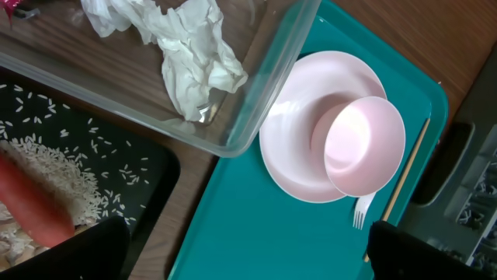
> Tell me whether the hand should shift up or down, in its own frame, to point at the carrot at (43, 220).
down
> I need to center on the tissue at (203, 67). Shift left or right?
left
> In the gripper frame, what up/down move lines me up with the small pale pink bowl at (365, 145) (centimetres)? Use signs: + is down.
8.5
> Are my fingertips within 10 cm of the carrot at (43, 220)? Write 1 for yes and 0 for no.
0
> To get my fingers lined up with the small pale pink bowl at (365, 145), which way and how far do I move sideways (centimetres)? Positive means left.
-16.0
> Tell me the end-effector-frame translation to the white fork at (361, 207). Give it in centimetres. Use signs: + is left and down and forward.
-16.2, 17.4, 21.4
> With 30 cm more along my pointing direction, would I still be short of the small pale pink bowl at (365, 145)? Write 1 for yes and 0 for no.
0
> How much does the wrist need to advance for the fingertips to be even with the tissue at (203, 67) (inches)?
7.6
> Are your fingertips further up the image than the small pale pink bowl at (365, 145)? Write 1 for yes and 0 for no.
0
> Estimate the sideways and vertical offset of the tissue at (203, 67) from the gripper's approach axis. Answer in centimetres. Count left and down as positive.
4.7, -2.6
